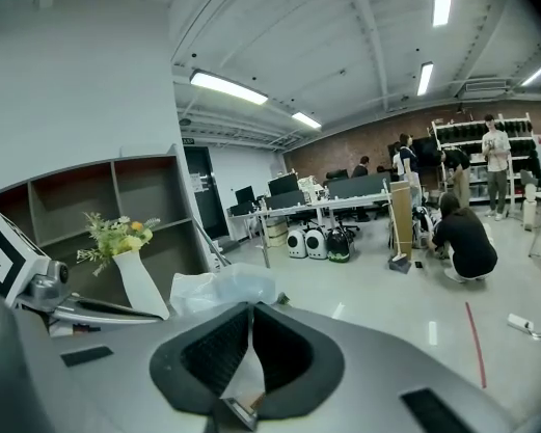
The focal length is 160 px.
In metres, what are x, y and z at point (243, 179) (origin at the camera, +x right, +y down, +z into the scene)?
(-0.794, -1.133, 4.637)

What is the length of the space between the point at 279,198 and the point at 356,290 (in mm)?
1919

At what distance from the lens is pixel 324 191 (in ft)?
8.639

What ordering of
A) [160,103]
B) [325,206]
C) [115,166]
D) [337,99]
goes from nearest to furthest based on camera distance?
[115,166] → [160,103] → [325,206] → [337,99]

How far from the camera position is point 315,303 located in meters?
1.323

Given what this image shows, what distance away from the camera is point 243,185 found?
4612 millimetres

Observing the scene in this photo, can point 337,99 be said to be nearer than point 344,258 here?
No

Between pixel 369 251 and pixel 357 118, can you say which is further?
pixel 357 118

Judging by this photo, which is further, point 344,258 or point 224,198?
point 224,198

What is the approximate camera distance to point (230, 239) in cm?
399.6

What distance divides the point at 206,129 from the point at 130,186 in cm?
359.9

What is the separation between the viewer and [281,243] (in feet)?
10.879

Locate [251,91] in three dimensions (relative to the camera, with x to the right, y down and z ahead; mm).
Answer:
(-207, -1728, 1878)

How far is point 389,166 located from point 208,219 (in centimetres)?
499.5

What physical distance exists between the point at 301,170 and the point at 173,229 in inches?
211.71

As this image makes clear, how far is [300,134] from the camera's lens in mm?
4987

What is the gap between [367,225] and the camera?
3121 mm

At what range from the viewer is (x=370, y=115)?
12.312 feet

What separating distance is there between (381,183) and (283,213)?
1609 mm

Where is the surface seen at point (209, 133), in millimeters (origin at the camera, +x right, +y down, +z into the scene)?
(-1497, -2147, 3588)

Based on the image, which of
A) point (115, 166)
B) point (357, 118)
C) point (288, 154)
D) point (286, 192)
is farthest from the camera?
point (288, 154)

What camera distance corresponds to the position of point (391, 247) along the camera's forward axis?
185.8 cm

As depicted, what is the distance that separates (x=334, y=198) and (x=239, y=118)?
8.763 feet
